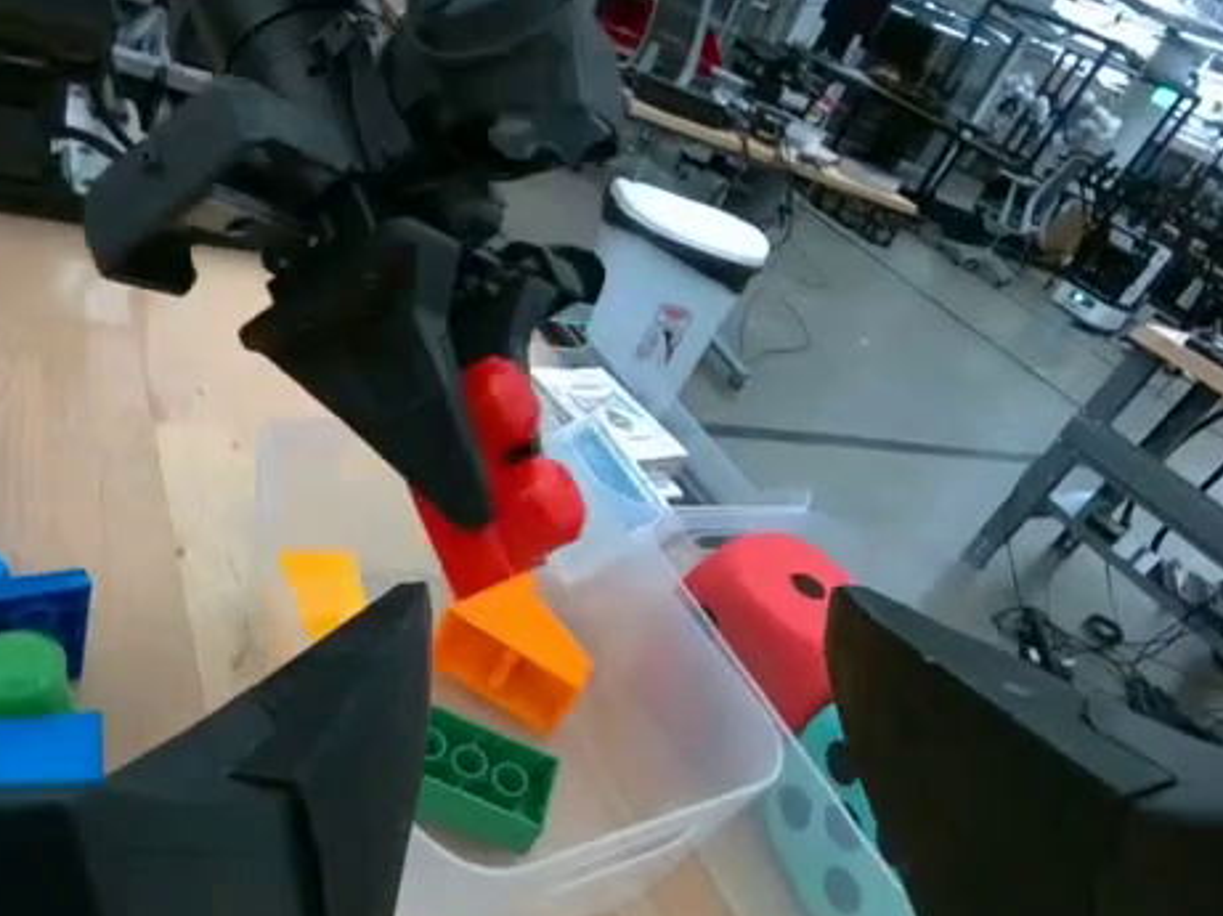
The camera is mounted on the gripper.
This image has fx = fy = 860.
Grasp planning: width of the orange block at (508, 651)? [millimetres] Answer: About 63 mm, judging by the image.
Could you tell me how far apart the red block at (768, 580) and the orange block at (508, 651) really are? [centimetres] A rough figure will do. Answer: Just about 12 cm.
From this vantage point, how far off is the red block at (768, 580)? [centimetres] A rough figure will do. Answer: Approximately 38 cm.
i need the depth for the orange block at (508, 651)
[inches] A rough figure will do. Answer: Around 14 in.
